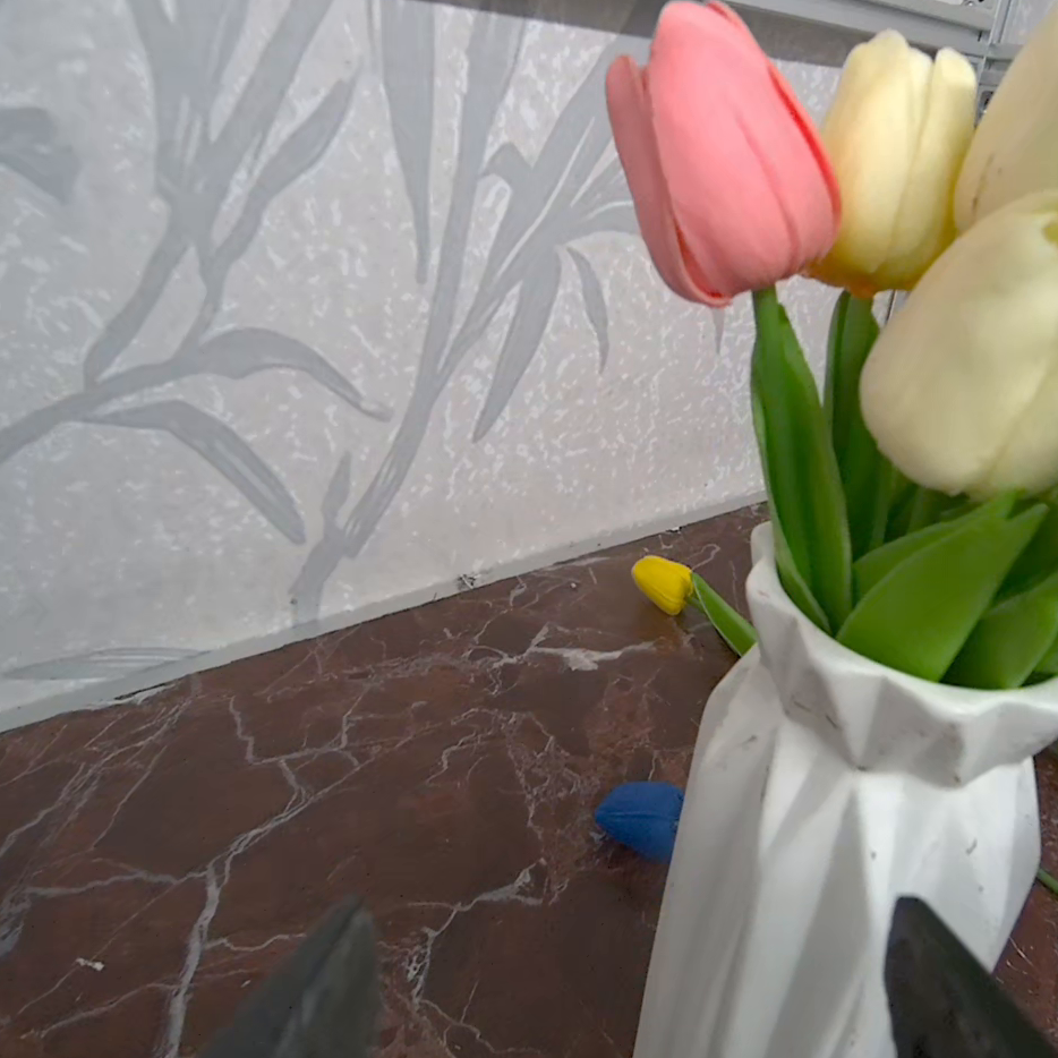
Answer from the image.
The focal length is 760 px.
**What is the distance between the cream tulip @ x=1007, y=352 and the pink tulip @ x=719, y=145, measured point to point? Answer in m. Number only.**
0.052

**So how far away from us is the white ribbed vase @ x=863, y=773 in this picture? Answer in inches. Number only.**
5.7

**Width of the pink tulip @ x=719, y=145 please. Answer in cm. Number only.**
3.0

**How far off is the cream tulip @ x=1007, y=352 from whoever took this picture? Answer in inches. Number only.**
4.4

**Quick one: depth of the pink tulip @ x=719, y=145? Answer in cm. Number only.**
11.7

